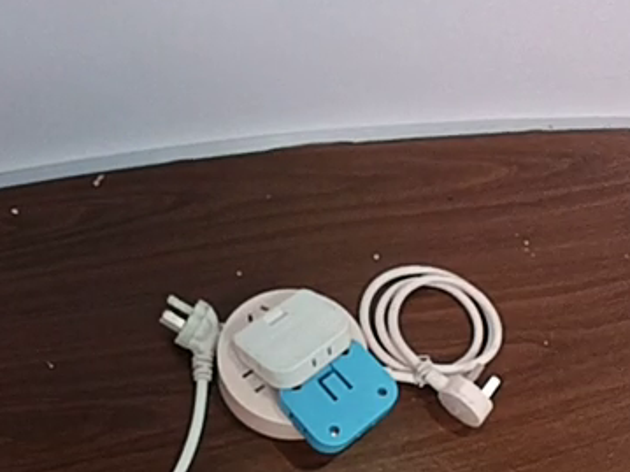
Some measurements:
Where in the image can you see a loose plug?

(188, 323)

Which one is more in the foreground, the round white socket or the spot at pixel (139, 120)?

the round white socket

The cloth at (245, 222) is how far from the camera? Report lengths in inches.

cloth not found

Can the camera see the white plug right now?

yes

